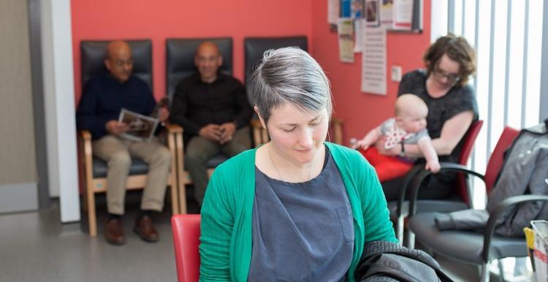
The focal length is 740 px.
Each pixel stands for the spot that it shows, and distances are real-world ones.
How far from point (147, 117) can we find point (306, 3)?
1.78 metres

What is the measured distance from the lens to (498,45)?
3.93 meters

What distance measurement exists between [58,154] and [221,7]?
1744 mm

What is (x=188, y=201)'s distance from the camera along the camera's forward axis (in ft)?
18.6

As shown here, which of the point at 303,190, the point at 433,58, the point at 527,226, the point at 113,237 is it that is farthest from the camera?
the point at 113,237

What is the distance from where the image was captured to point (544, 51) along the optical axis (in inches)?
140

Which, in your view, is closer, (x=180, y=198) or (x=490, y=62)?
(x=490, y=62)

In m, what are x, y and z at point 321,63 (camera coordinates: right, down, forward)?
(0.38, -0.61, 5.91)

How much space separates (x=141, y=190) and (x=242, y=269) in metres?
3.95

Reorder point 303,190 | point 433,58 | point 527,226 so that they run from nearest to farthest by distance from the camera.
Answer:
1. point 303,190
2. point 527,226
3. point 433,58

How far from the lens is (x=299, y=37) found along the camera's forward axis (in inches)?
228

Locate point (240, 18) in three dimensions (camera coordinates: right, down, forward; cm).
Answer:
(-27, -97, 584)

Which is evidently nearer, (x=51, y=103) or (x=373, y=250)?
(x=373, y=250)

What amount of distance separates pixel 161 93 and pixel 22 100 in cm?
101

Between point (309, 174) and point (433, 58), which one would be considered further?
point (433, 58)

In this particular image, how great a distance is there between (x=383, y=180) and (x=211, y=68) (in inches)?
74.4

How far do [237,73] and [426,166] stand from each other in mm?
2552

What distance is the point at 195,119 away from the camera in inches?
207

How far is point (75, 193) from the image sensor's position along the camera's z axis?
5.00 meters

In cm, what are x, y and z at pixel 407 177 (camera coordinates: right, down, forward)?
(65, 18, 362)

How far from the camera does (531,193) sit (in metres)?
3.13

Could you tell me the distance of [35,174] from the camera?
5426mm

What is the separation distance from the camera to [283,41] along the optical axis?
18.8 feet
